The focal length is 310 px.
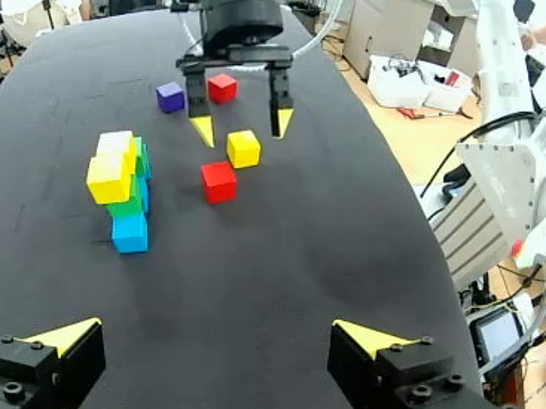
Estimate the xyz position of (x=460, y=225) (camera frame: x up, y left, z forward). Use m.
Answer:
(-0.043, -0.431, 0.621)

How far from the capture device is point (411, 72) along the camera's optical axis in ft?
6.051

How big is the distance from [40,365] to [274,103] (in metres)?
0.350

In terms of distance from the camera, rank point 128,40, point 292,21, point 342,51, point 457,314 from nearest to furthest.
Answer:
point 457,314
point 128,40
point 292,21
point 342,51

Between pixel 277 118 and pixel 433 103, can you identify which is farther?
pixel 433 103

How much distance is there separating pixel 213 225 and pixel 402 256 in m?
0.215

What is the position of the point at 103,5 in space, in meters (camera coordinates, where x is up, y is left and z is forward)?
(1.927, 1.494, 2.200)

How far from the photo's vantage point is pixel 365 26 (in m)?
1.836

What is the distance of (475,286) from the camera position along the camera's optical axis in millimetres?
969

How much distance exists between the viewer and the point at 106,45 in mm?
536

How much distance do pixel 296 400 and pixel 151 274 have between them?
0.594 feet

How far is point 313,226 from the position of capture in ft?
1.118

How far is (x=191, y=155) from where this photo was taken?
37.5 cm

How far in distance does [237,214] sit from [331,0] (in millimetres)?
2560

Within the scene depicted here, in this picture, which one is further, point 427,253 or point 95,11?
point 95,11

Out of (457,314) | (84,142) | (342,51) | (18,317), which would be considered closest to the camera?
(18,317)

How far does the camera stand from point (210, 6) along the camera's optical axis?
266 millimetres

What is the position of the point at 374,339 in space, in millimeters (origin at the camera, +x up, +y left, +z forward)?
(-43, -35, 92)

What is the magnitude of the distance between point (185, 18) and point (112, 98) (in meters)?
0.351

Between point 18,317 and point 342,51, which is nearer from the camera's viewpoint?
point 18,317

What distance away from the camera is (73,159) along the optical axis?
345 mm

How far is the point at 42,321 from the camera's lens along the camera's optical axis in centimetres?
22.6

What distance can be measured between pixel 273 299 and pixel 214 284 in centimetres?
5.7
